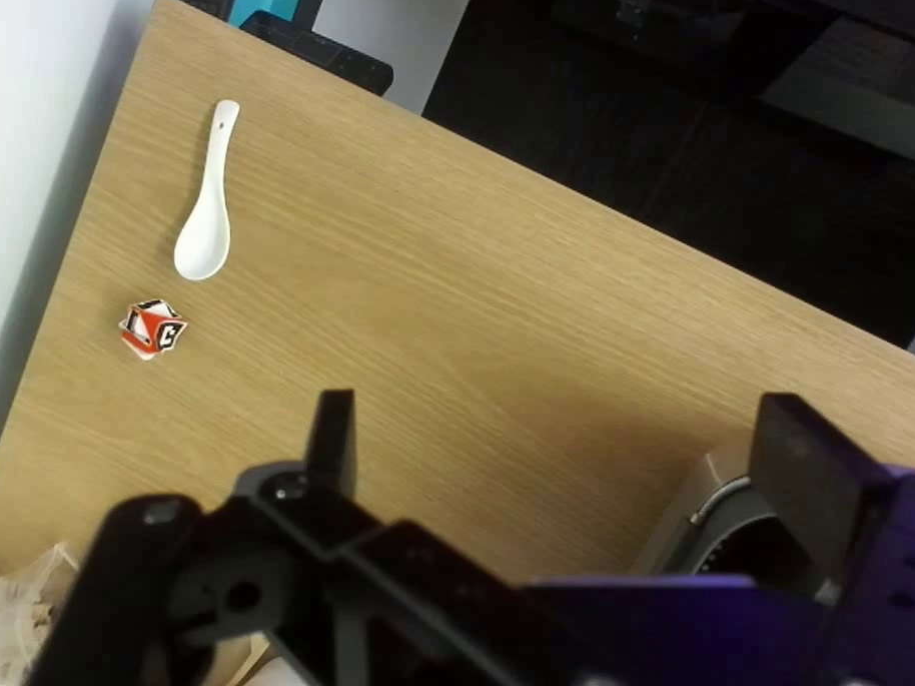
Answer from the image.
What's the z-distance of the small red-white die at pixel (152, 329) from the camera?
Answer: That's 58.3 centimeters.
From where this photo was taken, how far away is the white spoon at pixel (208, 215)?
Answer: I'd say 57.0 centimeters.
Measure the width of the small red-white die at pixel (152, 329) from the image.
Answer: Looks like 4.4 centimeters.
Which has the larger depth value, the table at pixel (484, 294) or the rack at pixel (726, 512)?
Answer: The table, by depth.
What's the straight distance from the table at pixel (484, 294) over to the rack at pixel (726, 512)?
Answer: Approximately 22.9 centimeters.
